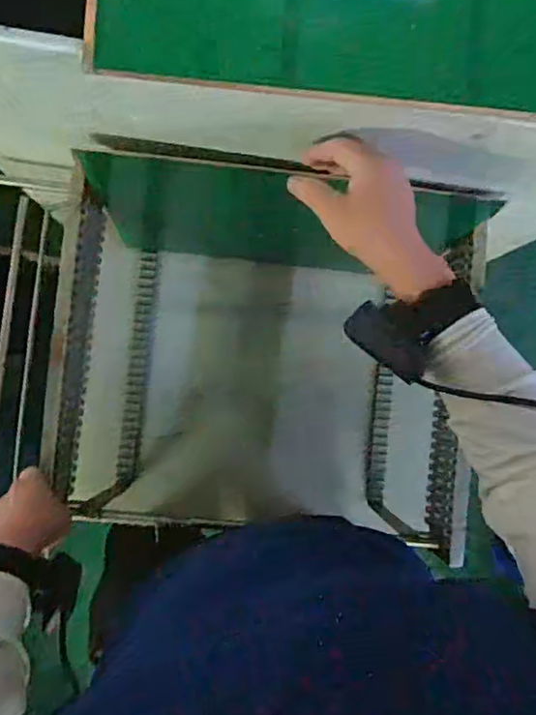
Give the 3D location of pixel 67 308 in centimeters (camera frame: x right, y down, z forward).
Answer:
(-23.0, -5.6, 71.1)

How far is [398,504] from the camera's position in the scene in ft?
3.099

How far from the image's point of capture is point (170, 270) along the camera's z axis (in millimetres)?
967

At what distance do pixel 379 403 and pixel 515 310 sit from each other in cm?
64.7

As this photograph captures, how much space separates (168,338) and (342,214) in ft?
1.665

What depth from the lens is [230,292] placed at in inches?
38.41

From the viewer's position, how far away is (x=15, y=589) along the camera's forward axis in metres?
0.525

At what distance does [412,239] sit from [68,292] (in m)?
0.407

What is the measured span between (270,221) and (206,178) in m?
0.117

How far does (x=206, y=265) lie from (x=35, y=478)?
436 mm

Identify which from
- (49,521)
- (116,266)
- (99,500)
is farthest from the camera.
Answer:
(116,266)

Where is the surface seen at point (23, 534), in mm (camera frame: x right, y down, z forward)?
(-227, 165, 577)

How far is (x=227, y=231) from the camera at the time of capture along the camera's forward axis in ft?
3.207

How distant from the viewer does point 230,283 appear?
975mm

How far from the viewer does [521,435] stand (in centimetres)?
44.8

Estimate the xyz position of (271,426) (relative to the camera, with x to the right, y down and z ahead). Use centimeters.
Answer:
(0.5, 10.9, 97.4)

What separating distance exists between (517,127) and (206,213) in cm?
55.7

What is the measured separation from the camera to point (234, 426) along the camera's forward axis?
0.974 m

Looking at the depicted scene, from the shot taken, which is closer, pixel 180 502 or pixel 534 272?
pixel 180 502

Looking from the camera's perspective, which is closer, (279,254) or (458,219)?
(458,219)

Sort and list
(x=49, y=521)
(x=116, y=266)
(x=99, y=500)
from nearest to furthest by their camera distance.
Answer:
(x=49, y=521)
(x=99, y=500)
(x=116, y=266)

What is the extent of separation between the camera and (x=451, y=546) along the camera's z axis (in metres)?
0.720

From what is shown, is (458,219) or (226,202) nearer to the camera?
(458,219)
